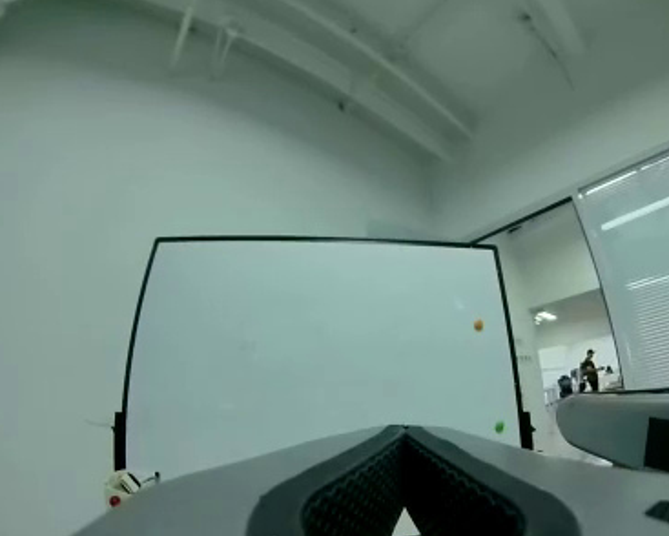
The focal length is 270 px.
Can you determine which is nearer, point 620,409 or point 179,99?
point 620,409

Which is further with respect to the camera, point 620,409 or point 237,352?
point 237,352

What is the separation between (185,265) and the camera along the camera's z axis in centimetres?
85.7

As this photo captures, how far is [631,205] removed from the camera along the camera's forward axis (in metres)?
1.022

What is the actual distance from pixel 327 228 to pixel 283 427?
1323mm

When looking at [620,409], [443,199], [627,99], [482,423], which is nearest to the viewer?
[620,409]

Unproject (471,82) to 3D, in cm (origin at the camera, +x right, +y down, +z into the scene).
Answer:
(111.9, -169.1, 201.3)

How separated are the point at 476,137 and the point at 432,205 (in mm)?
778

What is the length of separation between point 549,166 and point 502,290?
1.531 metres

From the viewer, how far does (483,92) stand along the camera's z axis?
205.2 cm

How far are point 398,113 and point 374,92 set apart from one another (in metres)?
0.276

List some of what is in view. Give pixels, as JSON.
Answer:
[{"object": "person", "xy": [591, 369]}]

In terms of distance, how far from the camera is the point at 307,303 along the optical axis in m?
0.788

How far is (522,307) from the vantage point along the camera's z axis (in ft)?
5.728

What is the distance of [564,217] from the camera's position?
5.028 ft

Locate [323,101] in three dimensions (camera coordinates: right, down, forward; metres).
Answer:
(-0.141, -1.427, 2.229)

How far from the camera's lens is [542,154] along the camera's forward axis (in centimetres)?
163.8

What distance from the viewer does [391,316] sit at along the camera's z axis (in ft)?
2.491
